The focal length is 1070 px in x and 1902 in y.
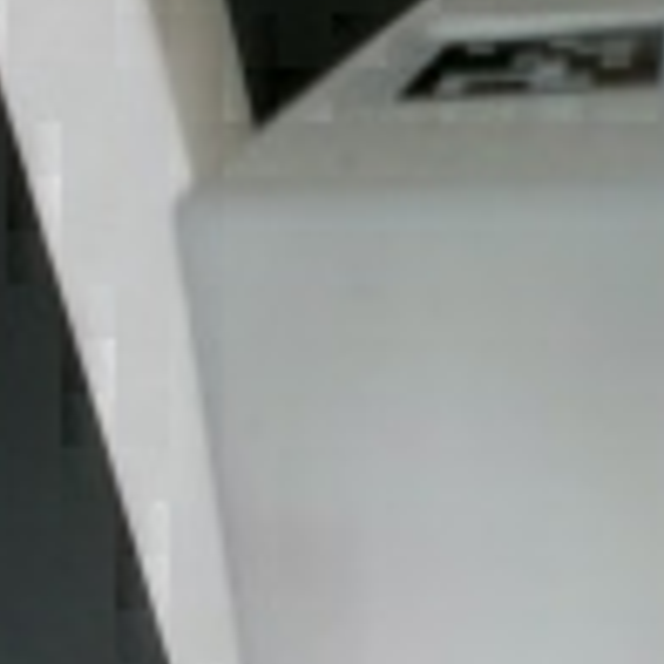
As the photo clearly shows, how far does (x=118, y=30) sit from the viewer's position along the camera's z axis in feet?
0.45

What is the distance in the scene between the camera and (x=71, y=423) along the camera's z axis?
191 millimetres

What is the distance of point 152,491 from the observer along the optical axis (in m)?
0.16

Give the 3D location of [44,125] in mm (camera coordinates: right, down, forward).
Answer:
(-37, -15, 142)

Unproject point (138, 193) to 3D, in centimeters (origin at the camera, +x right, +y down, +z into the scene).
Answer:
(-2.5, -1.0, 14.3)

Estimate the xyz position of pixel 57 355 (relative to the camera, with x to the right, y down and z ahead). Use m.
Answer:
(-0.046, 0.002, 0.188)

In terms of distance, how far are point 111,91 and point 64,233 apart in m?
0.01

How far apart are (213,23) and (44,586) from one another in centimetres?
7.5

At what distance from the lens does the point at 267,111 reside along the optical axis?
6.74 inches

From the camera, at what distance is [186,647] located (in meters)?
0.16

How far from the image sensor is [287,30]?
0.549 ft

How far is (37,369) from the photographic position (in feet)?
0.62

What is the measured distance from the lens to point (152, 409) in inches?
6.00

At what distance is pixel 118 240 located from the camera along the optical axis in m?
0.15
